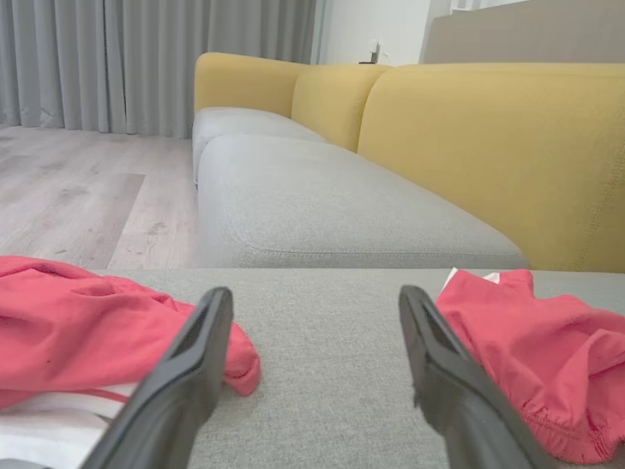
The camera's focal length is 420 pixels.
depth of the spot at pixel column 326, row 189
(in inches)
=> ~33.5 in
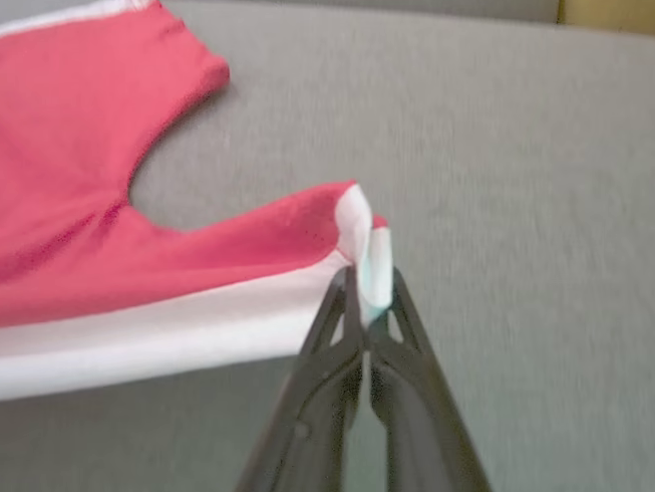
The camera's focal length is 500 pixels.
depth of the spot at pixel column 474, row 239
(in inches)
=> ~9.7 in
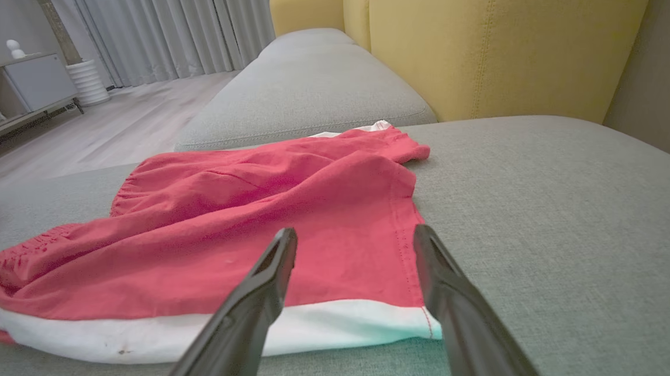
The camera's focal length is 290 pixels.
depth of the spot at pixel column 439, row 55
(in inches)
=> ~24.1 in
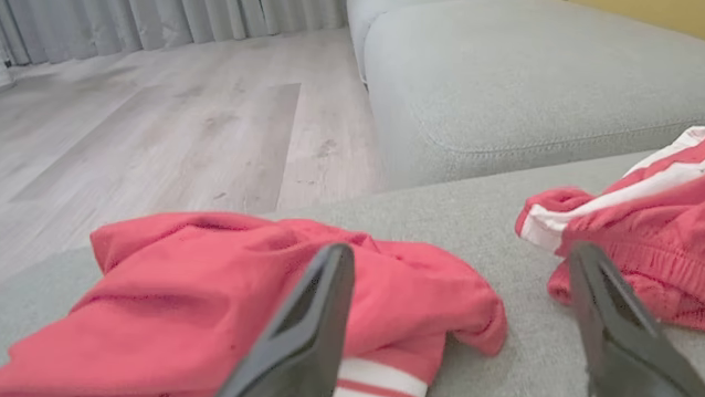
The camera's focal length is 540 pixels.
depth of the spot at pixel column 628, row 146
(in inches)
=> ~22.5 in
